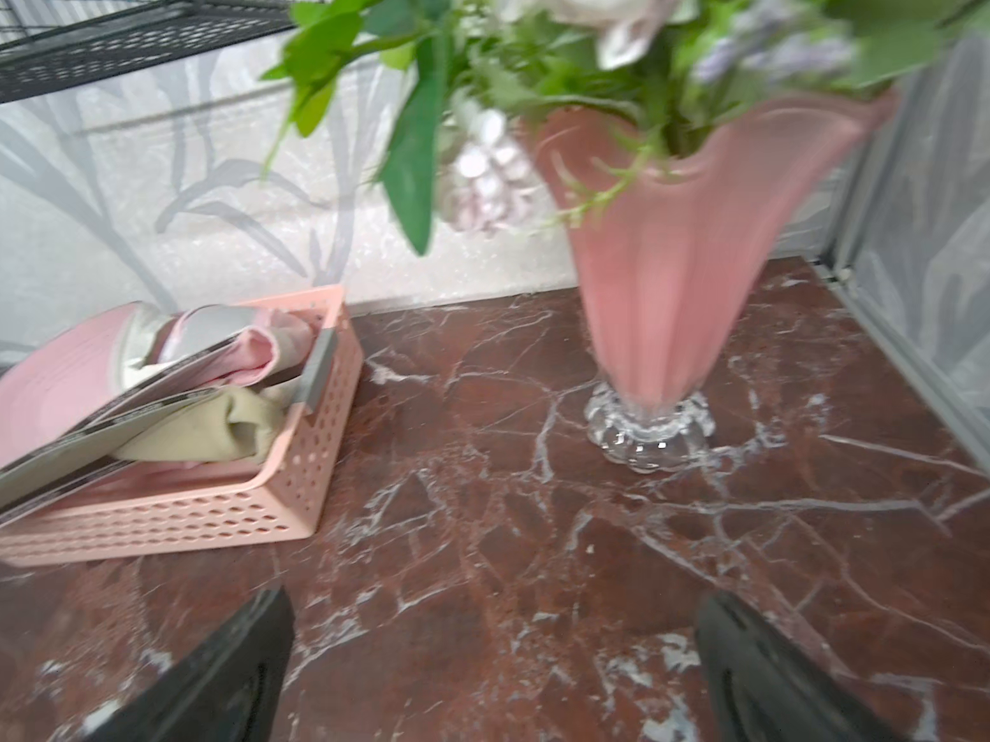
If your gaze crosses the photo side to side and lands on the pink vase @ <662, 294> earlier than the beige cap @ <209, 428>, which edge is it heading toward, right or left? left
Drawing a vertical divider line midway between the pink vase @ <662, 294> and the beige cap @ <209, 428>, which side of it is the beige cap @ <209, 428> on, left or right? left
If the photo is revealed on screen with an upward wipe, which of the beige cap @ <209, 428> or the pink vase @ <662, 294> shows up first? the beige cap
